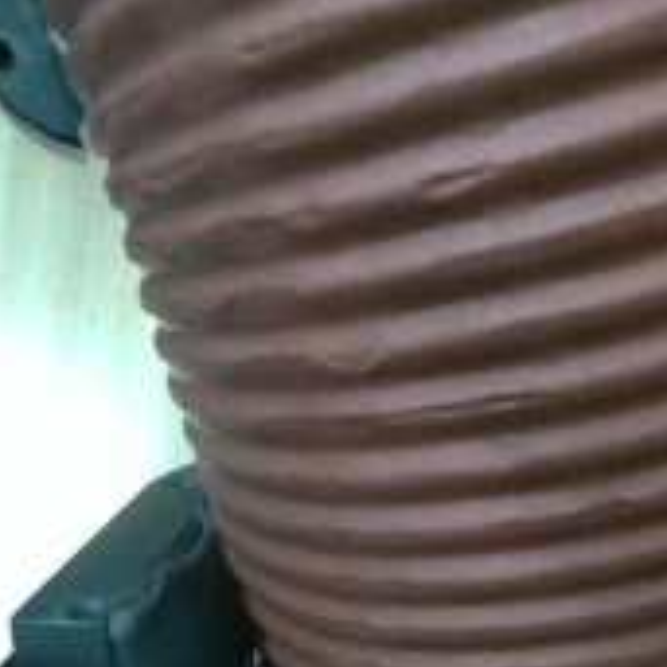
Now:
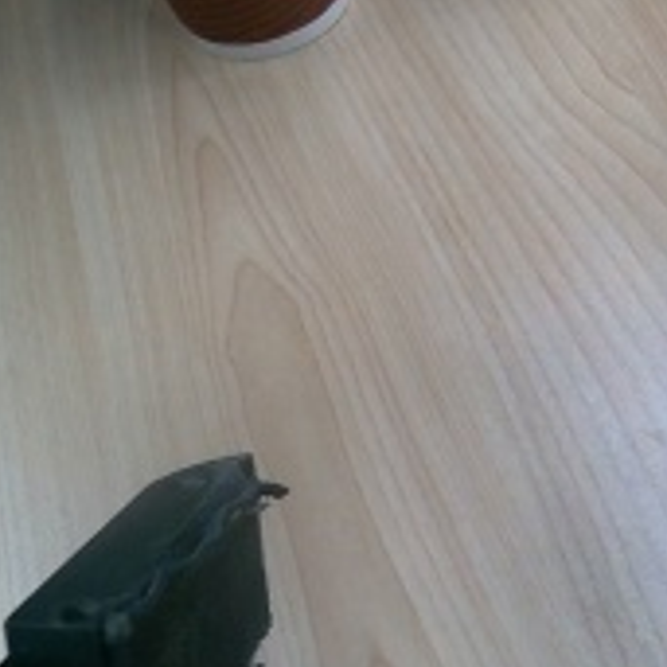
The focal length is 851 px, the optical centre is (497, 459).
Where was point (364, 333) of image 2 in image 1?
hidden
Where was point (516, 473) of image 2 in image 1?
hidden
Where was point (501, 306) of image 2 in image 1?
hidden
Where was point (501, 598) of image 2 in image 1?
out of view
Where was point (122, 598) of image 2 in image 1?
on the gripper
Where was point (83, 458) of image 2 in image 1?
hidden
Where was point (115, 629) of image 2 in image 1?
on the gripper
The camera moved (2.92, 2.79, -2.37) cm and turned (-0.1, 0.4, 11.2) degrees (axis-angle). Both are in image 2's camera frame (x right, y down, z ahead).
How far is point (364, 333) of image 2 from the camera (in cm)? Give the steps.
In image 1: hidden, so can't triangulate
Depth ≈ 23.0 cm
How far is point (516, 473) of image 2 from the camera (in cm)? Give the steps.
In image 1: hidden, so can't triangulate
Depth ≈ 20.4 cm
